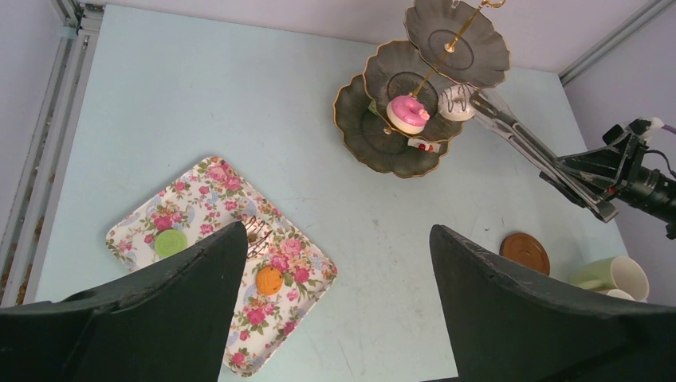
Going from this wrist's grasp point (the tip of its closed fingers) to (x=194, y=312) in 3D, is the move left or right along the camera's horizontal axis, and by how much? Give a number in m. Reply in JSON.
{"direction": "left", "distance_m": 0.039}

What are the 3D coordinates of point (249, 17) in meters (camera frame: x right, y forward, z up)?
(-0.190, 0.708, 0.363)

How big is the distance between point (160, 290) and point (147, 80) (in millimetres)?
652

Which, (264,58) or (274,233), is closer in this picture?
(274,233)

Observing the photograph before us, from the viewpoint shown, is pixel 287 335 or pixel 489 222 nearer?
pixel 287 335

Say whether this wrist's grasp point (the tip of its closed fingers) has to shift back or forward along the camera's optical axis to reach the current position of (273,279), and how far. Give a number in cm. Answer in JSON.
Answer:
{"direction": "forward", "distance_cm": 38.6}

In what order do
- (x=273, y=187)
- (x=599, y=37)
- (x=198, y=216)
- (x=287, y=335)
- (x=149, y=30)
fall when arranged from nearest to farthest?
1. (x=287, y=335)
2. (x=198, y=216)
3. (x=273, y=187)
4. (x=149, y=30)
5. (x=599, y=37)

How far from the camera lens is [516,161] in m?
0.780

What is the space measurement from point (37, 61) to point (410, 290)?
29.48 inches

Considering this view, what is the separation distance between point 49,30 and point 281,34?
415 mm

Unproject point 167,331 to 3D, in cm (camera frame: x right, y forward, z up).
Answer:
(-4.2, 8.3, -3.4)

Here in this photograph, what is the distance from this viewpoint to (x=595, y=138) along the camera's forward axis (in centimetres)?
88.8

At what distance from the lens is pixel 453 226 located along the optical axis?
2.194 feet

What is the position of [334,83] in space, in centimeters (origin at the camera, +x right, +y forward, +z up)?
(-1.2, 72.2, 22.8)

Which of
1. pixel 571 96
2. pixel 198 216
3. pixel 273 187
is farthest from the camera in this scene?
pixel 571 96

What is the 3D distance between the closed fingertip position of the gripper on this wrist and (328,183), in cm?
48.3

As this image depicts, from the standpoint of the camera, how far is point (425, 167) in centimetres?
66.5

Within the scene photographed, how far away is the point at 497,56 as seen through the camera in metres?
0.506

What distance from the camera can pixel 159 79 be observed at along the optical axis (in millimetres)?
618

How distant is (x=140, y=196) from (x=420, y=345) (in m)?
0.512

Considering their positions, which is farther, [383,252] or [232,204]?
[383,252]

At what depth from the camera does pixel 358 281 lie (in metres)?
0.578

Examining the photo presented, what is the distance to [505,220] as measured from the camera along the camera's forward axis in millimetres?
709

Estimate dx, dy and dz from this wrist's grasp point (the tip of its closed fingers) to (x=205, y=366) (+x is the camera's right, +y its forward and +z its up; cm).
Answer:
(-3.9, -4.4, -3.7)

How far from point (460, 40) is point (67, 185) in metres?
0.634

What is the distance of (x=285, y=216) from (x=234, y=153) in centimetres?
14.4

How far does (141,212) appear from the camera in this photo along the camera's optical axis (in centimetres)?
52.1
